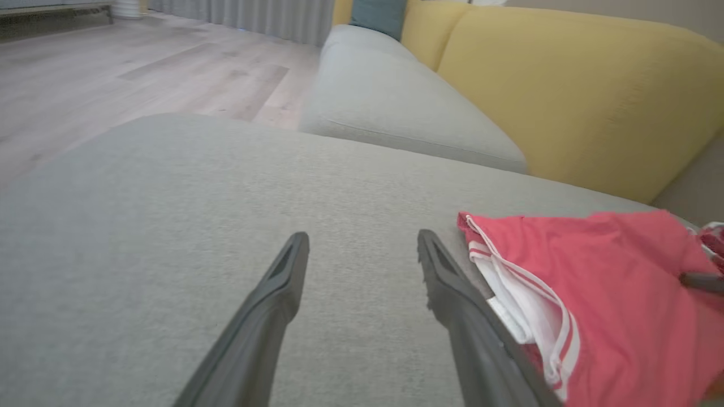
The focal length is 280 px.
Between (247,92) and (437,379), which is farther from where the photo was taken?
(247,92)

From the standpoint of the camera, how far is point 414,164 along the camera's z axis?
386 mm

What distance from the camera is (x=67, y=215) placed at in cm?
20.1

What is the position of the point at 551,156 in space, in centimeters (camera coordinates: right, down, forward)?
(46.5, -14.5, 66.8)

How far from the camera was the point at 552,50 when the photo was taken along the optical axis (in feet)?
2.33

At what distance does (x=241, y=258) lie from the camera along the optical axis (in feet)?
0.66

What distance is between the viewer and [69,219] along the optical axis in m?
0.20

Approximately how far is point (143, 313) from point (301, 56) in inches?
113.58

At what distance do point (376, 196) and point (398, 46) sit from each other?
1925mm

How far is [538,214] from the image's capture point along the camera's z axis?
336 millimetres

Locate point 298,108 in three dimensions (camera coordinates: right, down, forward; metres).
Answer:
(-0.346, -0.585, 1.506)

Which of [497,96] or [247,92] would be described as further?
[247,92]

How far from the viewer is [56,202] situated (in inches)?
8.30

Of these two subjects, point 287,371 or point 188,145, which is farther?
point 188,145

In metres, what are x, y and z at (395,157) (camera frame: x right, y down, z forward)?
(0.048, -0.083, 0.394)

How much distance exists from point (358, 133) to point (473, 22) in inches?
40.67

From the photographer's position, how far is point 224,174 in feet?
0.90

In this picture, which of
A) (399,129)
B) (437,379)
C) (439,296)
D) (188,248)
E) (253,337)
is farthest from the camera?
(399,129)

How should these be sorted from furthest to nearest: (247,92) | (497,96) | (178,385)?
(247,92), (497,96), (178,385)

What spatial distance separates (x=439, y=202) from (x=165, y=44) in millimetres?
2524

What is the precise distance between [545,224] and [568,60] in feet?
2.12

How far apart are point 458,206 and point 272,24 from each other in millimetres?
3654

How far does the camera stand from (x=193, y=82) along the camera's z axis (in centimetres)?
147.4
